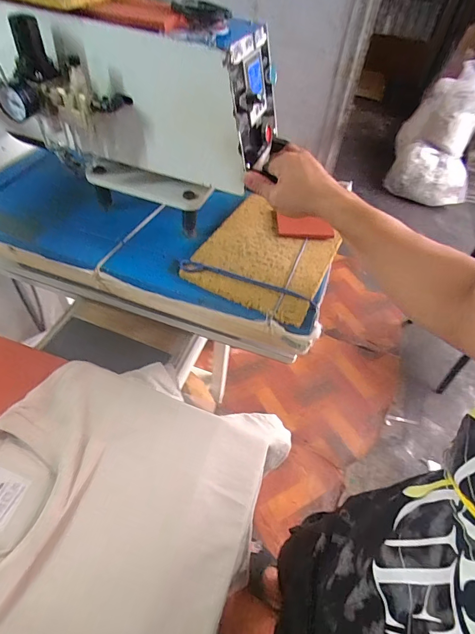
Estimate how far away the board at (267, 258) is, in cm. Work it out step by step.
Edge pixels: (180, 262), (303, 321)
Actual size ≈ 20.3 cm
Size in the image = √((303 - 180)² + (321 - 262)²) = 136 px
Focal length ≈ 360 px
Depth = focal length · actual size / size in the image = 360 · 20.3 / 136 = 53.7 cm
